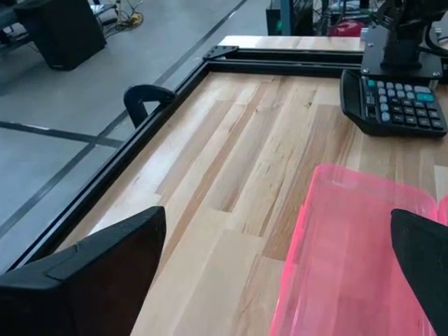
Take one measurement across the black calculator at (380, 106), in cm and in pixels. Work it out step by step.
True size ≈ 13.9 cm
Endpoints: (341, 99), (444, 119)
Size in pixels = √((444 - 341)² + (119 - 99)²) = 105 px
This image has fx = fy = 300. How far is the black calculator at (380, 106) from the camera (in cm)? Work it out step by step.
Distance from the camera = focal length × true size / size in pixels = 300 × 13.9 / 105 = 39.7 cm
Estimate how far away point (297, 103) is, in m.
0.496
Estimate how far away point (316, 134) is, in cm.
43.2
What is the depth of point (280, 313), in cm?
26.5
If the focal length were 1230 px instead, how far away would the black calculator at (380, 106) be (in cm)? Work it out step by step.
Distance from the camera = focal length × true size / size in pixels = 1230 × 13.9 / 105 = 162.8 cm
